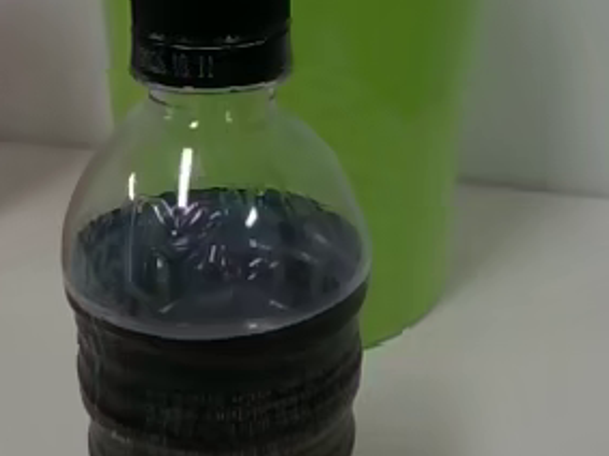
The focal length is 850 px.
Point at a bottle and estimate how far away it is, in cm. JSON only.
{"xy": [218, 280], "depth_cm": 16.6}
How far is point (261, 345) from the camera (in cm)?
16.9
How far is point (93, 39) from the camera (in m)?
0.53
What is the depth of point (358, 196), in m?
0.33
